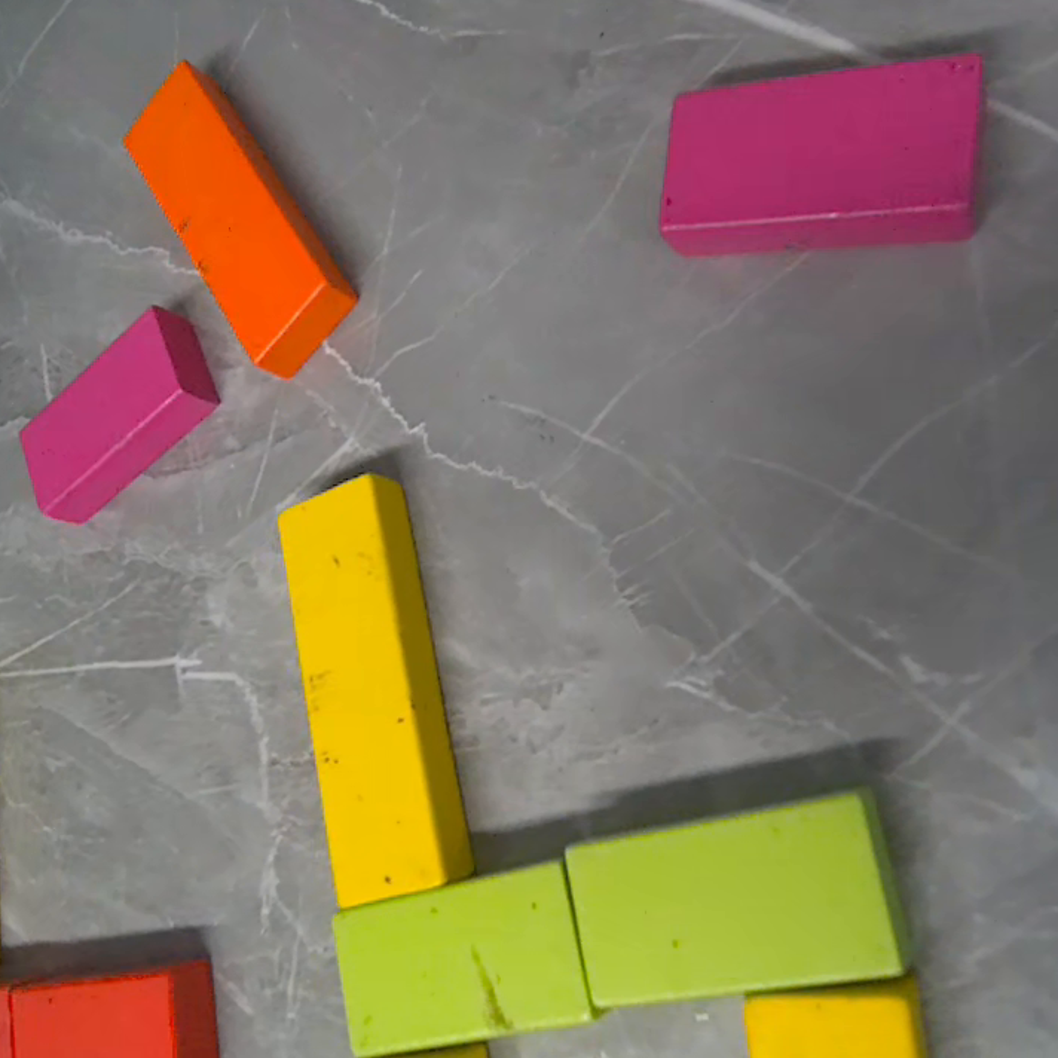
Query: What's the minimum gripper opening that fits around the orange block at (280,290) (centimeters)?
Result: 3.2
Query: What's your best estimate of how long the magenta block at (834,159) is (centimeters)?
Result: 5.9
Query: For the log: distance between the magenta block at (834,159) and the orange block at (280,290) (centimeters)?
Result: 13.5
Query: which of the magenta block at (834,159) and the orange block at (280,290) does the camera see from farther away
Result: orange block
